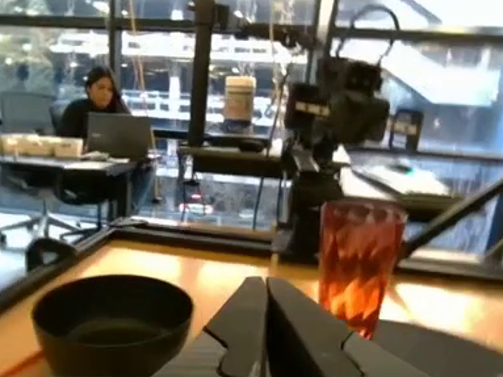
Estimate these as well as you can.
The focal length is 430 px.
Input: Distance between end-effector fingertips and the bowl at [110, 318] (cm)? Leave out the unit.
Output: 41.2
